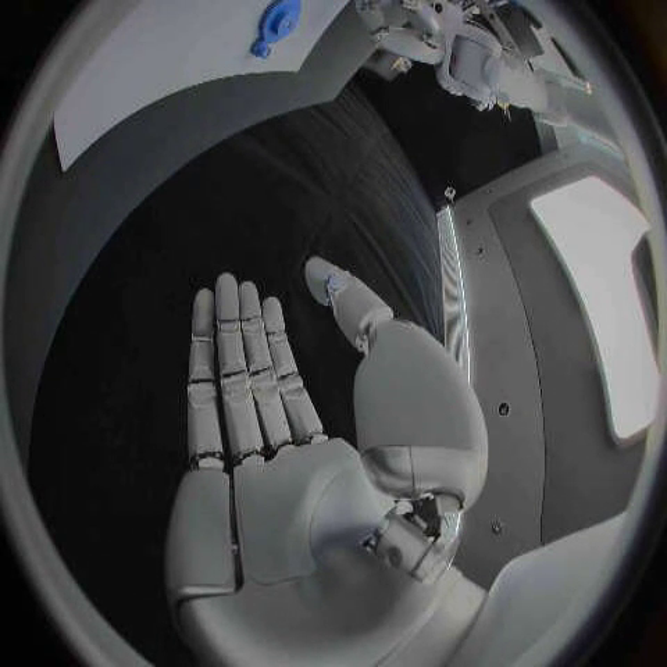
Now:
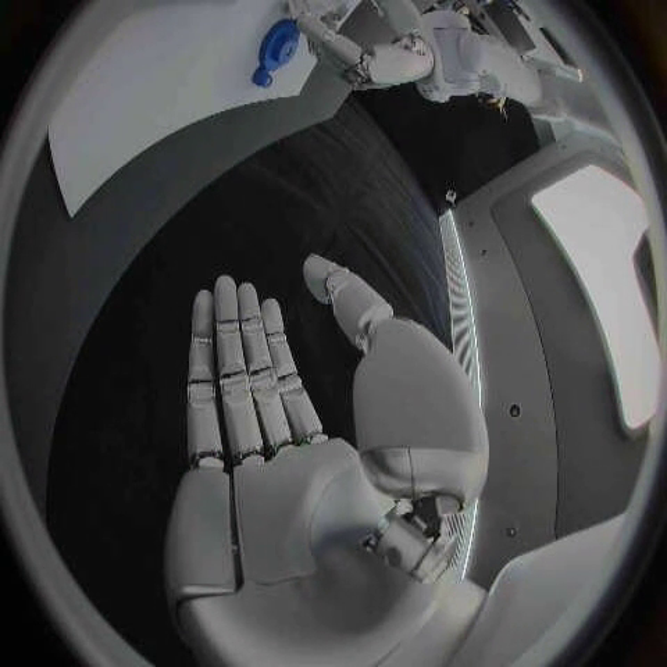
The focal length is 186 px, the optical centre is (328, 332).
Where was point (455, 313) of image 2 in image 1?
[448, 309]
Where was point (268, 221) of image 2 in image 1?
[263, 201]
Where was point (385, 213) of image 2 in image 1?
[382, 203]
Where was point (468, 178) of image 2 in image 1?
[468, 176]
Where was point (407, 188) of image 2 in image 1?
[406, 180]
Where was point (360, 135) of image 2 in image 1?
[361, 123]
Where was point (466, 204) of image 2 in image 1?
[464, 202]
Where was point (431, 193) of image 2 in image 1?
[429, 188]
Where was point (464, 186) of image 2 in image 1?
[464, 184]
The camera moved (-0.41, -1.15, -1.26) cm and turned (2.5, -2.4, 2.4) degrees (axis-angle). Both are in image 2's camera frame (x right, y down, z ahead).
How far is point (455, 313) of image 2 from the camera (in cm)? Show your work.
In image 1: (448, 309)
Lens distortion: too large to triangulate
Depth ≈ 129.5 cm
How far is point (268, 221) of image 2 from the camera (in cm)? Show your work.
In image 1: (263, 201)
Lens distortion: too large to triangulate
Depth ≈ 60.4 cm
